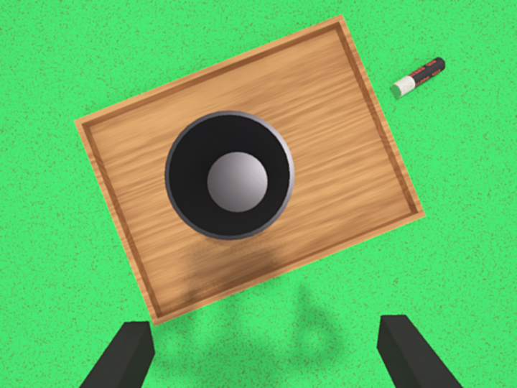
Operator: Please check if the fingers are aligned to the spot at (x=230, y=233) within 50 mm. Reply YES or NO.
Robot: YES.
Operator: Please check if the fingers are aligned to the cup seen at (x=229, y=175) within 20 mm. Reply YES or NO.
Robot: NO.
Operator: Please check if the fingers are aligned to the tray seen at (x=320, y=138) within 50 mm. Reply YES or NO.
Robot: NO.
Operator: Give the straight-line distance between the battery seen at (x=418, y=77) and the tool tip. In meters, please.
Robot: Straight-line range from the fingertips to the battery seen at (x=418, y=77): 0.27 m.
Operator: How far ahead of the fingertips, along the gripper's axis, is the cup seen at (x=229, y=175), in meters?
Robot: Along where the gripper points, the separation between its tips and the cup seen at (x=229, y=175) is 0.18 m.
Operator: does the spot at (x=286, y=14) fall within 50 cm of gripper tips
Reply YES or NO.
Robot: YES.
